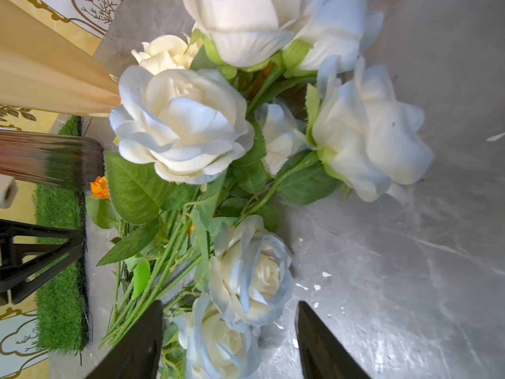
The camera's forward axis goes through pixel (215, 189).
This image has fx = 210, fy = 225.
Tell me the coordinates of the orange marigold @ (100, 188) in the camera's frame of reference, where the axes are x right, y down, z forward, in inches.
(-7.0, -0.1, 11.9)

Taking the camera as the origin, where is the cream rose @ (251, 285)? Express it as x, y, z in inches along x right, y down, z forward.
(0.7, 2.4, 5.8)

